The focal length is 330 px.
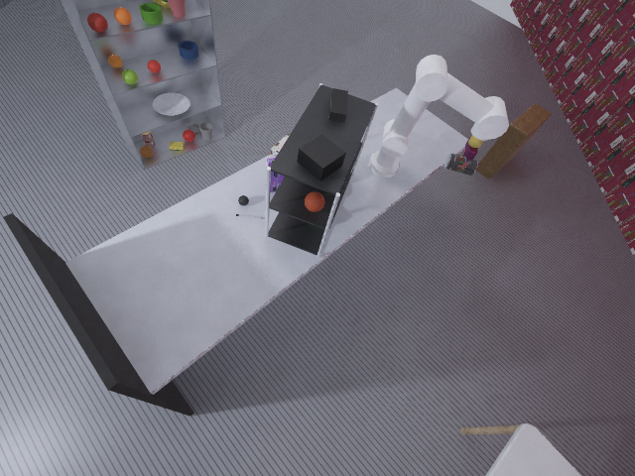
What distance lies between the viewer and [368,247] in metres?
2.06

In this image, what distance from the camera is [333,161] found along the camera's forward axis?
884 mm

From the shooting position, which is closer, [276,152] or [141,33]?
[276,152]

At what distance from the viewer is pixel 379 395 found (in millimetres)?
1613

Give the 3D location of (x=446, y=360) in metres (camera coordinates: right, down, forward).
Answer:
(0.697, 0.659, 1.755)

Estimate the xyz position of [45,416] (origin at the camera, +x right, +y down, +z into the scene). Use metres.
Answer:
(-1.147, 0.754, 1.373)

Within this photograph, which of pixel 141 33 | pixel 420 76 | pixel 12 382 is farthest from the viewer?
pixel 141 33

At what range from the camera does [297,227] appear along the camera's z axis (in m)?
1.24

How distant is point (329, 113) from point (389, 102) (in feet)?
2.81

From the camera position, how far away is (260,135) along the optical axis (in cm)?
243.6

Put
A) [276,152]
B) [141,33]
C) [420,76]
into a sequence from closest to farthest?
[420,76] < [276,152] < [141,33]

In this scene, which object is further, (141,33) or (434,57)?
(141,33)

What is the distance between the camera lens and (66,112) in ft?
7.45

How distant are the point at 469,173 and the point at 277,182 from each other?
2.663 feet

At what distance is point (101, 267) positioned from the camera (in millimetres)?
1058

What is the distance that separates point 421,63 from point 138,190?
175.1 cm

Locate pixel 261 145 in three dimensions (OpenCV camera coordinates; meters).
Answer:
(-0.410, -0.678, 2.384)

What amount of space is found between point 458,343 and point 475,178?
1.36 m

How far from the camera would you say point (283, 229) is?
122.7 centimetres

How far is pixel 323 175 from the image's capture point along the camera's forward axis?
89.6 cm

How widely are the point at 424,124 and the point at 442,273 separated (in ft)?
2.98

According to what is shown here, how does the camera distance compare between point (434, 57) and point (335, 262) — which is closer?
point (434, 57)

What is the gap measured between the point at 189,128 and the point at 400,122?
1697 mm
